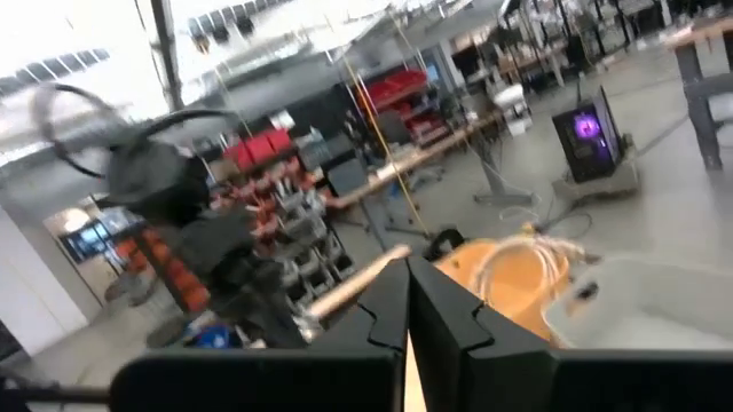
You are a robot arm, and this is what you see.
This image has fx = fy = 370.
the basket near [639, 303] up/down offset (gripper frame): Down: 198 millimetres.
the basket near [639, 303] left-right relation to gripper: Right.
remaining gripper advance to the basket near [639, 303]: 266 millimetres.
